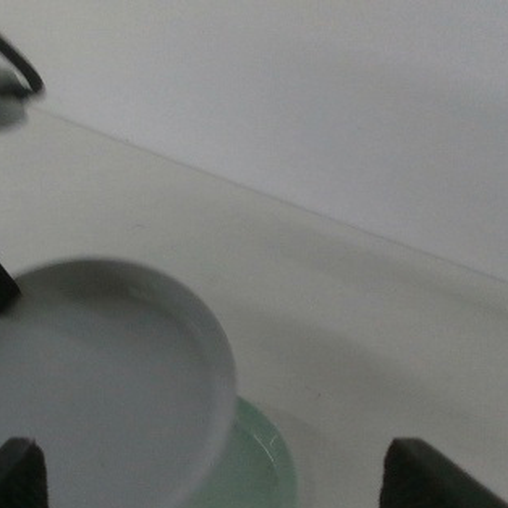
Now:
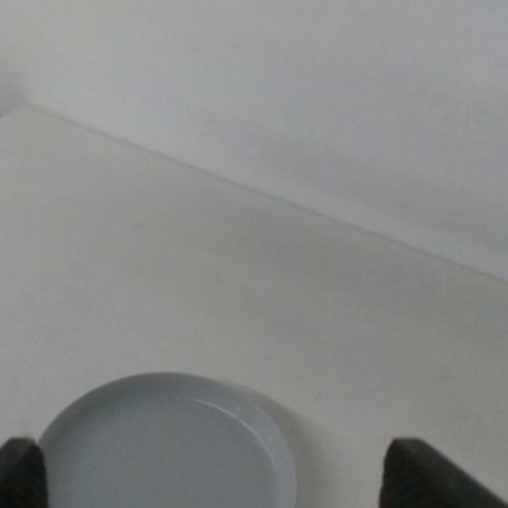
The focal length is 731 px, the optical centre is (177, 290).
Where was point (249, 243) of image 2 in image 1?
[249, 243]
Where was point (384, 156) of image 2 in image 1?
[384, 156]
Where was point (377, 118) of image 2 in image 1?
[377, 119]
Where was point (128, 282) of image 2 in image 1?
hidden
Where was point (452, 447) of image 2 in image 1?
[452, 448]
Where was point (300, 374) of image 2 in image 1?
[300, 375]
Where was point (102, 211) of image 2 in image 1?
[102, 211]
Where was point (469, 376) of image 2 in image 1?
[470, 377]
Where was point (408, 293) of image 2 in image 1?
[408, 294]
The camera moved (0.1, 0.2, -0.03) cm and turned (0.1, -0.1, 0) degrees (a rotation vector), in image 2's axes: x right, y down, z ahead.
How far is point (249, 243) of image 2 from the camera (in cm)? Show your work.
In image 1: (249, 243)
Lens distortion: small
Corrected for the turn = (249, 243) rotated by (-0.1, 0.1, 0) degrees = (250, 244)
Disparity in x = 250 - 249 = 1 px, too small to triangulate
Depth ≈ 70.6 cm
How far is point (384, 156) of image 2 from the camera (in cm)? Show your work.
In image 1: (384, 156)
Lens distortion: small
Corrected for the turn = (384, 156) rotated by (-0.1, 0.1, 0) degrees = (385, 157)
Disparity in x = 385 - 384 = 1 px, too small to triangulate
Depth ≈ 65.7 cm
